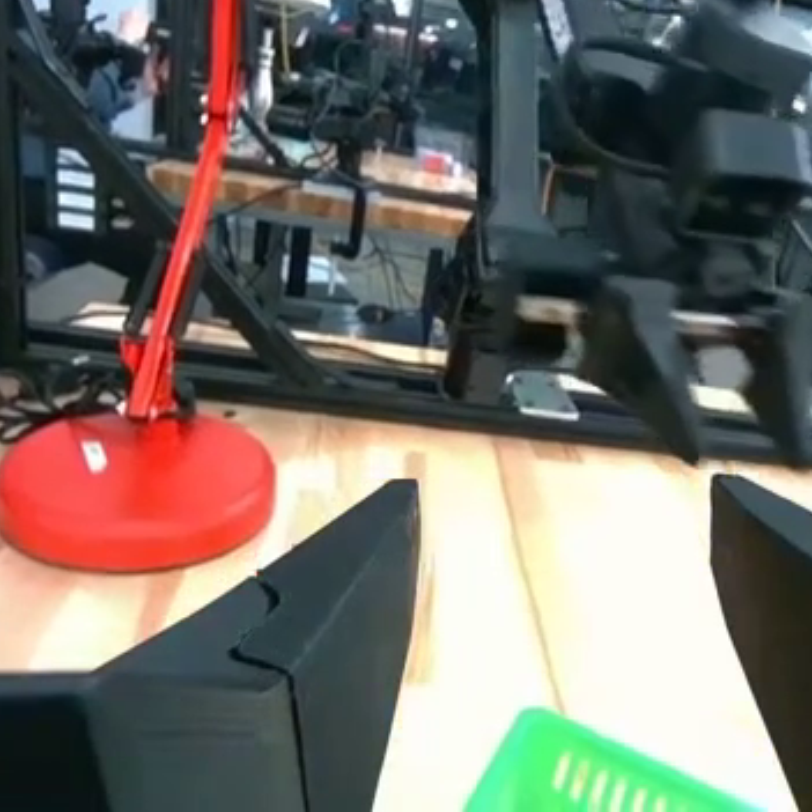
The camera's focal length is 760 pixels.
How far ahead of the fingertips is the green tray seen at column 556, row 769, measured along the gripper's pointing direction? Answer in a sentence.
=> The approach depth from the fingertips to the green tray seen at column 556, row 769 is about 10.8 centimeters.
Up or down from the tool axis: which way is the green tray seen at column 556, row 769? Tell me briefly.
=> Move down.
